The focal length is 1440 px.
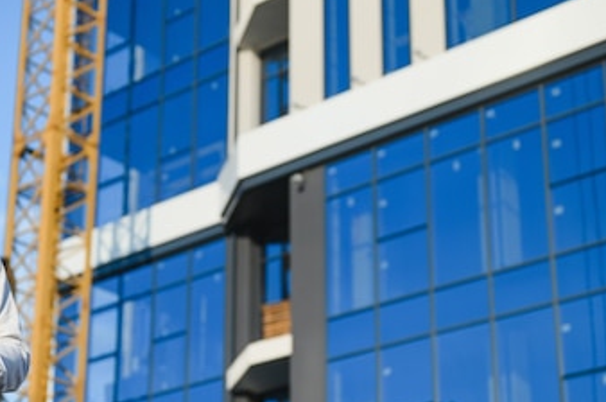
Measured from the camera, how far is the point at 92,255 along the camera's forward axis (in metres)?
39.0

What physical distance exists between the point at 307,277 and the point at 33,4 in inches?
780

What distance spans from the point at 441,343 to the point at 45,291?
16.9 metres

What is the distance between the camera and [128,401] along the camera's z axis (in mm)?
36381

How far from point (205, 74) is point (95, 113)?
5041 millimetres

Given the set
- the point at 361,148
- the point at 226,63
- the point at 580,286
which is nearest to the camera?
the point at 580,286

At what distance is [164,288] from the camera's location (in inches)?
1432

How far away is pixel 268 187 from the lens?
31.7 meters

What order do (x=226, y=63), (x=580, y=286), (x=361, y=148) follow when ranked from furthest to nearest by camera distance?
(x=226, y=63), (x=361, y=148), (x=580, y=286)

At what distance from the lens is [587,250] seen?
24896 millimetres

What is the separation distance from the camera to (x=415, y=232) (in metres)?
27.5

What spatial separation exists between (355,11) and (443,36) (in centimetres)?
264

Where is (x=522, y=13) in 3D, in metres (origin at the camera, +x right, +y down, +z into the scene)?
(4.08, -3.48, 27.44)

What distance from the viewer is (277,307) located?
32.5 m

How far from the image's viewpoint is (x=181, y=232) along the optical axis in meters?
35.9

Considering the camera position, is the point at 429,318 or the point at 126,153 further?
the point at 126,153

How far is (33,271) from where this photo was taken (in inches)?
1628

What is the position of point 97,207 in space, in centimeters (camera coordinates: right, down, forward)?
(-567, 17, 3969)

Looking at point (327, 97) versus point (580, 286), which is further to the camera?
point (327, 97)

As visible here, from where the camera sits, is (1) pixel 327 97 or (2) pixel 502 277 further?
(1) pixel 327 97

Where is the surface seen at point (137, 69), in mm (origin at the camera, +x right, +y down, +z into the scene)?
(-4591, -3651, 39990)

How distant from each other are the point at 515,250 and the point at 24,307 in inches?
762

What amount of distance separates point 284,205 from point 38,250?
433 inches
